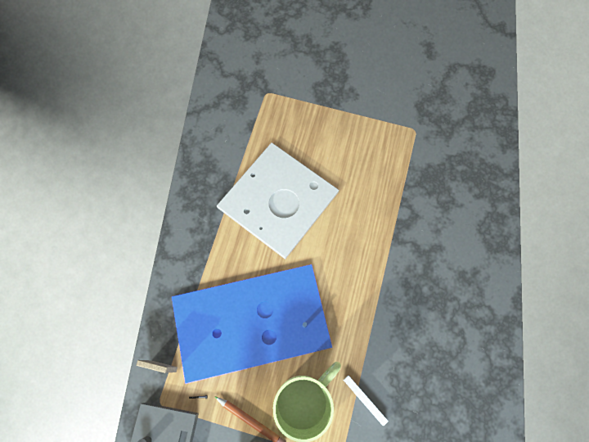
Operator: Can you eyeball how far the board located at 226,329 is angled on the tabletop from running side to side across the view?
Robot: 13 deg
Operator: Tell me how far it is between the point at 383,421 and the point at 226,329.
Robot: 25.2 centimetres
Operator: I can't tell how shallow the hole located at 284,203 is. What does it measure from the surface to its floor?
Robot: 0.6 centimetres
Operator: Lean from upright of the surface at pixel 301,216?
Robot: 89 deg
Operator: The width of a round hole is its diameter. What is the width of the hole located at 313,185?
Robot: 1.5 centimetres
